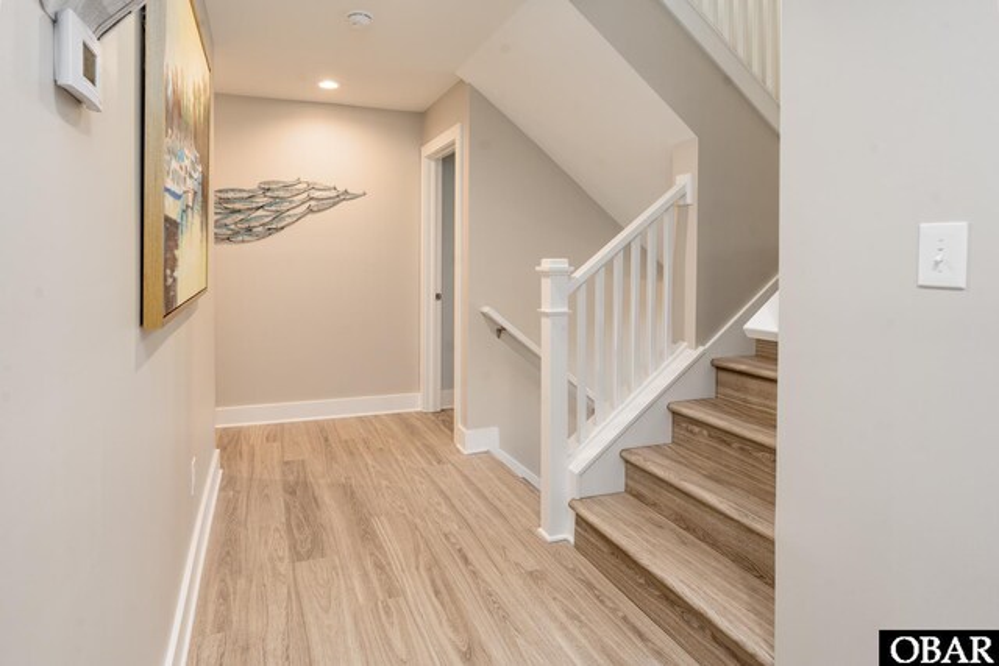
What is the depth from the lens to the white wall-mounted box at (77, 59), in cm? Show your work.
Edges: (61, 10), (99, 111)
Real span across the line of sight ≈ 15.0 cm
Apparent span = √((99 - 61)² + (111 - 10)²) = 108 px
Focal length ≈ 650 px
Distance from the camera = focal length · real span / apparent span = 650 · 15.0 / 108 = 90.3 cm
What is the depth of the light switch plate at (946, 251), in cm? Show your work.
Edges: (943, 221), (943, 289)
Real span across the line of sight ≈ 11.9 cm
Apparent span = 289 - 221 = 68 px
Distance from the camera = focal length · real span / apparent span = 650 · 11.9 / 68 = 113.8 cm
